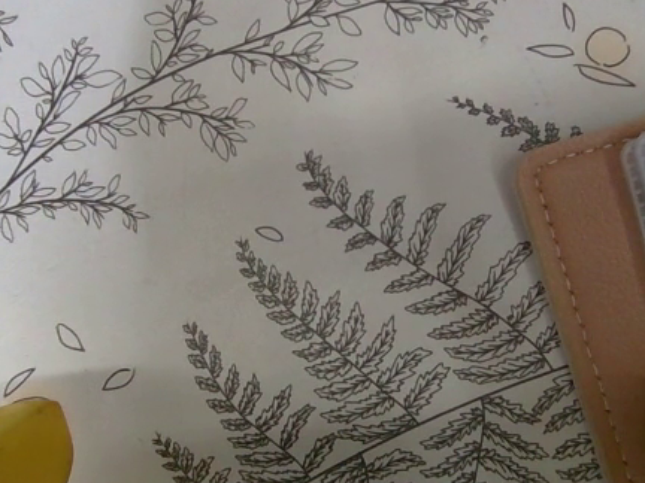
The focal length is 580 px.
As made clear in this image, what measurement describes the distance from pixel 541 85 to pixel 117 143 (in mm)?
79

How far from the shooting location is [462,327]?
0.332ft

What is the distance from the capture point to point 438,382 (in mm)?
102

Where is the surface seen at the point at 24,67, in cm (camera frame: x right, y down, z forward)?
(-5.8, -3.4, 11.4)

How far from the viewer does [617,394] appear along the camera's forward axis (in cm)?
9.4

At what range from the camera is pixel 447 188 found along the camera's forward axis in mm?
102

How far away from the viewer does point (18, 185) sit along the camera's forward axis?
0.372 ft

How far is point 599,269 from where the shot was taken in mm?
92

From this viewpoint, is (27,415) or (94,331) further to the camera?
(94,331)

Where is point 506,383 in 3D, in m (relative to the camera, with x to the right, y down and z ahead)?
(0.032, 0.024, 0.100)

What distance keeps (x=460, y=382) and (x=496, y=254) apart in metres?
0.023

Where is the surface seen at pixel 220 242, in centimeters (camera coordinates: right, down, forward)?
(-1.9, 0.0, 10.8)

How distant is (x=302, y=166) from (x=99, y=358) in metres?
0.052

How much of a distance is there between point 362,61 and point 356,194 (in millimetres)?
24

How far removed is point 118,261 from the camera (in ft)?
0.362

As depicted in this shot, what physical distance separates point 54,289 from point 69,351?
1.2cm

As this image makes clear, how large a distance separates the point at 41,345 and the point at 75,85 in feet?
0.164

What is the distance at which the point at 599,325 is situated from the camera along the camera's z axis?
0.305 ft

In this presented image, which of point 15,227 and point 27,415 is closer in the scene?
point 27,415

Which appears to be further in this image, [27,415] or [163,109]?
[163,109]

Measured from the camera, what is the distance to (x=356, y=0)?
0.104 meters
